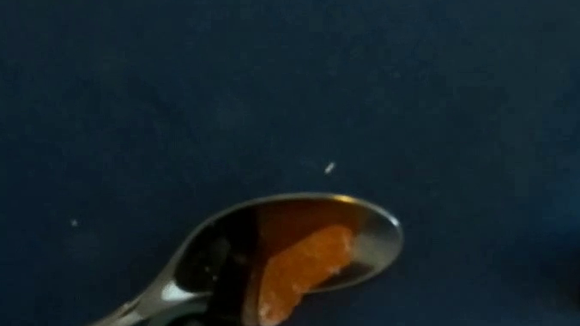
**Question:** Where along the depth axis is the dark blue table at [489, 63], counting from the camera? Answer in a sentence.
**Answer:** The dark blue table at [489, 63] has a depth from the camera of 6.1 in.

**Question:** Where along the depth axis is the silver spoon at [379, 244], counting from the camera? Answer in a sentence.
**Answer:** The silver spoon at [379, 244] has a depth from the camera of 6.3 in.

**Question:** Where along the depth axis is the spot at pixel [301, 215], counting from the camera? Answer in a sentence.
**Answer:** The spot at pixel [301, 215] has a depth from the camera of 6.3 in.

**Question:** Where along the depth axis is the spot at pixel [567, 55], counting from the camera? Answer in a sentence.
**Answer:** The spot at pixel [567, 55] has a depth from the camera of 6.1 in.

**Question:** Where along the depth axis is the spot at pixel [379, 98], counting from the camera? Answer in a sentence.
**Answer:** The spot at pixel [379, 98] has a depth from the camera of 6.2 in.

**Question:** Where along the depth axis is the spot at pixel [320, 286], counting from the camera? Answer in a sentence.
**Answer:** The spot at pixel [320, 286] has a depth from the camera of 6.4 in.

